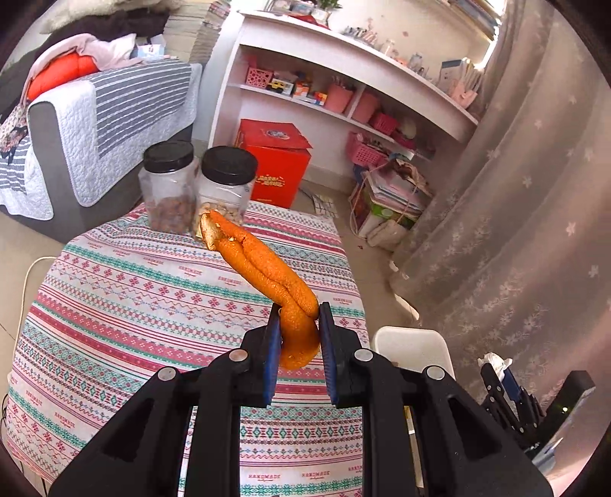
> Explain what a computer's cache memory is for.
It keeps frequently used data close to the processor so it can be reached faster than from main memory.
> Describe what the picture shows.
A black gripper holds a twisted orange item above a table with a patterned cloth, with two jars on the table and shelves, a bed-like piece of furniture and a curtain around it.
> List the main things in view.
A black gripper, a twisted orange item, two lidded jars, a patterned tablecloth, a red box, white shelves, a curtain and a white bin.
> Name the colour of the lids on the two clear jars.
Black
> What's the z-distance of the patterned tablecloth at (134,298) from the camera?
11.4 in.
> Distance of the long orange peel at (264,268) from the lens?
4.4 in.
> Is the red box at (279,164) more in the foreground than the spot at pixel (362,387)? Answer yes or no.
No.
